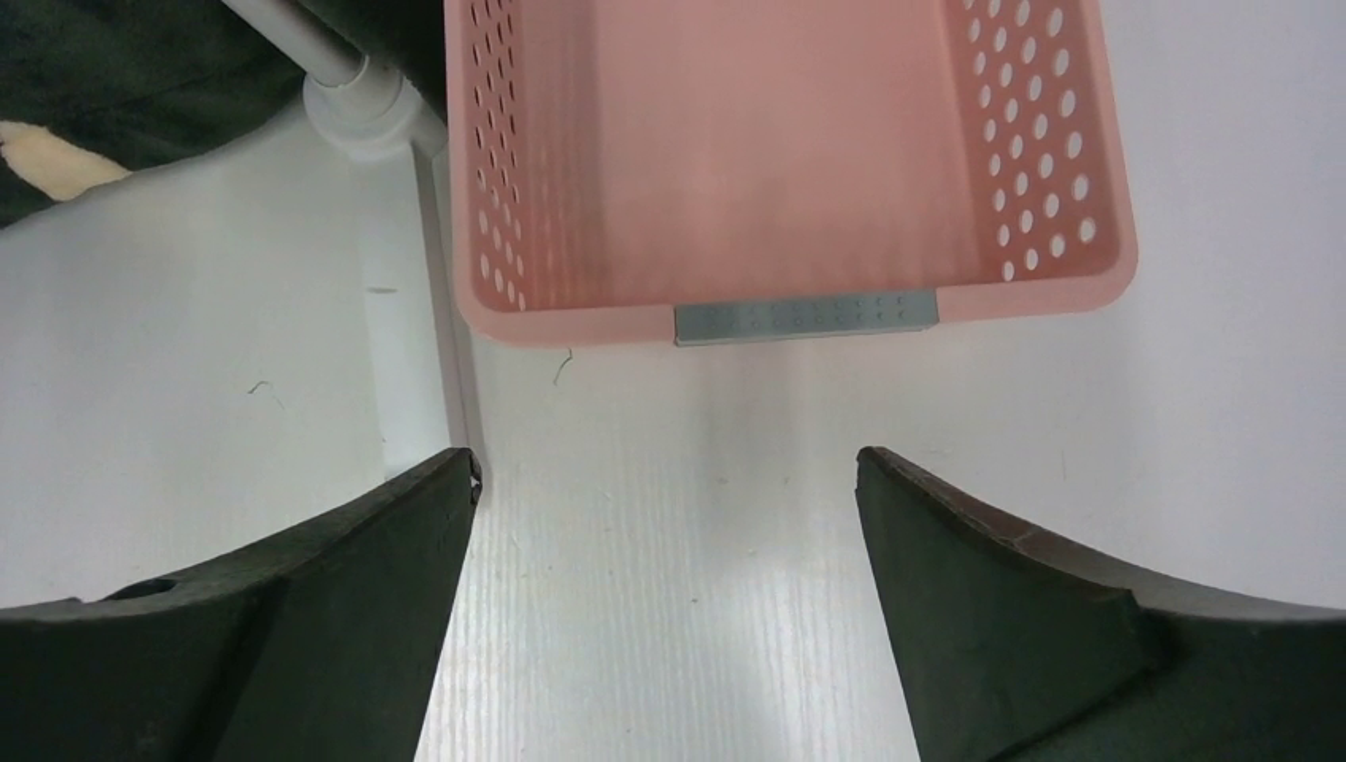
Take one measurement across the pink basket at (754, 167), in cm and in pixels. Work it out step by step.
Actual size ≈ 20.8 cm
Edge pixels: (453, 173), (1124, 173)
Size in pixels = 1124 − 453 = 671 px
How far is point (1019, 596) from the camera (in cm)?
8.0
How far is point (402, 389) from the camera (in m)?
0.278
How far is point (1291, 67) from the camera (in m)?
0.301
